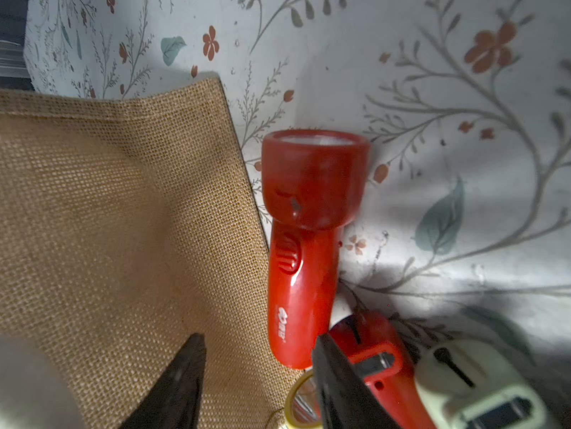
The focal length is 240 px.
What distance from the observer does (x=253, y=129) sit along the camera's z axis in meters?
0.149

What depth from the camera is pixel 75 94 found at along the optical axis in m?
0.310

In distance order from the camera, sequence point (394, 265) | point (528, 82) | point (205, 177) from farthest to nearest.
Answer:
point (205, 177) → point (394, 265) → point (528, 82)

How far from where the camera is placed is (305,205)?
0.320 feet

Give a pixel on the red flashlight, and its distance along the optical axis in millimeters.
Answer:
(300, 241), 109 millimeters

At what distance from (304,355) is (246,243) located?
0.071 meters

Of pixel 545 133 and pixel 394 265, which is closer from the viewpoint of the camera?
pixel 545 133

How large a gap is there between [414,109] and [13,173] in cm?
16.9

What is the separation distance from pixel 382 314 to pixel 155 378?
0.119 m

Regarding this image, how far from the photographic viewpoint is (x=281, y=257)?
0.115 meters

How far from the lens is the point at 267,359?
0.165 metres

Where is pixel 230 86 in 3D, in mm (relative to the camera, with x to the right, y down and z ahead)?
(-36, -76, 150)

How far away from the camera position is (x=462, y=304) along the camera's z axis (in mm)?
113

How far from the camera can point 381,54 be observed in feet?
0.335

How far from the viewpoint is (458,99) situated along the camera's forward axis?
0.307 feet

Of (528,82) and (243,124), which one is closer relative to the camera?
(528,82)

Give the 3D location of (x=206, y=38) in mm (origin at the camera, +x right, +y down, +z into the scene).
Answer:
(-52, -106, 150)

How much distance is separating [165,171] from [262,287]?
0.095 m
